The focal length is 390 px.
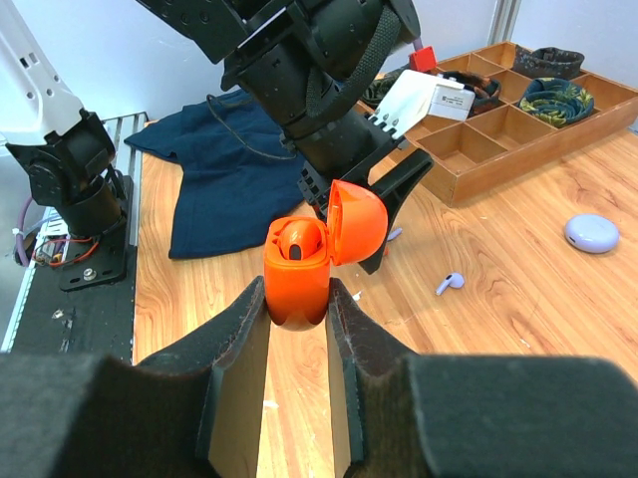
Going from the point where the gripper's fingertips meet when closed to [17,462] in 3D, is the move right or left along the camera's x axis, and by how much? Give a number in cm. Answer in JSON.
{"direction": "left", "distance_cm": 1.6}

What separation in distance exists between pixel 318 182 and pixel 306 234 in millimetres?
214

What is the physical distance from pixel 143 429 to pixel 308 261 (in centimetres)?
7.0

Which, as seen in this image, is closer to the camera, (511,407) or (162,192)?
(511,407)

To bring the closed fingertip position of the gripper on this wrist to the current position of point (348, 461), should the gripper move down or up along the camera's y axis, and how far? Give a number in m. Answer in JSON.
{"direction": "down", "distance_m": 0.022}

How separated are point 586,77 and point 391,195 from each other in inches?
19.55

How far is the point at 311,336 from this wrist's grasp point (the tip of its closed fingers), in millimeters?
234

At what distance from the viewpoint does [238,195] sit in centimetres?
51.5

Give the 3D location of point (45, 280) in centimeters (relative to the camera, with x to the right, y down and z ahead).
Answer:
(-31.1, 5.0, 44.0)

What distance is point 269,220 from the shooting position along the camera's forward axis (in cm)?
47.2

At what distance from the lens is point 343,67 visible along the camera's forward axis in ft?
0.816

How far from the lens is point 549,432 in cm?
3.0

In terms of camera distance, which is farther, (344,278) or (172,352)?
(344,278)

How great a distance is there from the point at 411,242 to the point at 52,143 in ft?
1.253

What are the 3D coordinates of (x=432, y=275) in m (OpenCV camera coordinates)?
(0.122, 0.041, 0.409)

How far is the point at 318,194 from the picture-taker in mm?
312

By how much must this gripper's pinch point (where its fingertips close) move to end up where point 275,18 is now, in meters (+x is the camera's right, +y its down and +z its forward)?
(-0.019, -0.154, 0.089)

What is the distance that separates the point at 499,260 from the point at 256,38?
1.077ft

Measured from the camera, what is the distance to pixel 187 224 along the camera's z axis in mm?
483

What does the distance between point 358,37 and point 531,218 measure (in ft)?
1.098

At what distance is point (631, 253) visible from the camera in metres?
0.409

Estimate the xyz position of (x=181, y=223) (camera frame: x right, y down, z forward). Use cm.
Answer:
(-16.9, -1.6, 48.7)

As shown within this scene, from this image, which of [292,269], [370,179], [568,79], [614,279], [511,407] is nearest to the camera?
[511,407]

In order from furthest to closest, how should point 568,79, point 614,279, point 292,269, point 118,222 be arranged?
1. point 568,79
2. point 118,222
3. point 614,279
4. point 292,269

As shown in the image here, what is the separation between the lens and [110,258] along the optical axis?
449mm

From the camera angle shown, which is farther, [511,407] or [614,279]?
[614,279]

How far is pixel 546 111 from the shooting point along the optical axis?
53.0 cm
